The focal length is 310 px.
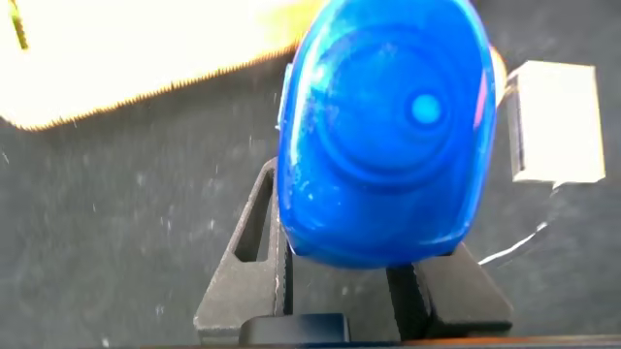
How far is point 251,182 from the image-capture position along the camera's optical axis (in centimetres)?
24.4

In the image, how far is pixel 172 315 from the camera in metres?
0.222

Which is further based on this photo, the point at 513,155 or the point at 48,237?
the point at 513,155

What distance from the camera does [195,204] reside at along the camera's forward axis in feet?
0.779

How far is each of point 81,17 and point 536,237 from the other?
40.9cm

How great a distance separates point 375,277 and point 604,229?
0.209m

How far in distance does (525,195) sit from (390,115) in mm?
267

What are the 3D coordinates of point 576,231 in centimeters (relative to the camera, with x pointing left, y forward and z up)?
(-23.3, 26.5, -5.0)

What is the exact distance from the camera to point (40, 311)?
0.702 feet

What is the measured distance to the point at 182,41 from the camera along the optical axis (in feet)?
0.678

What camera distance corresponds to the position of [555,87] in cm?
26.6

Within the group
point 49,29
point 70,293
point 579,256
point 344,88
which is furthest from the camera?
point 579,256

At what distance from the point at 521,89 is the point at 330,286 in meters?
0.231

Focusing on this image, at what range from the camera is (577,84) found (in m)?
0.269

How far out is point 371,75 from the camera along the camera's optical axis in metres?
0.063

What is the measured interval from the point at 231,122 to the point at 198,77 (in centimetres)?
4.6

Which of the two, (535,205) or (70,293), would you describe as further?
(535,205)

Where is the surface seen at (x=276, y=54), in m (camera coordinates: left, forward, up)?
(0.024, 0.262, 0.099)

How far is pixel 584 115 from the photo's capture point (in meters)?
0.265

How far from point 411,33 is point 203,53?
19.8 cm

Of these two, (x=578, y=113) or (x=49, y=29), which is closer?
(x=49, y=29)

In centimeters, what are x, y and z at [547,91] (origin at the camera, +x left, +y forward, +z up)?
(-20.8, 26.5, 7.0)

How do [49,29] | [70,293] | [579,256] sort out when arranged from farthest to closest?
[579,256] > [49,29] > [70,293]
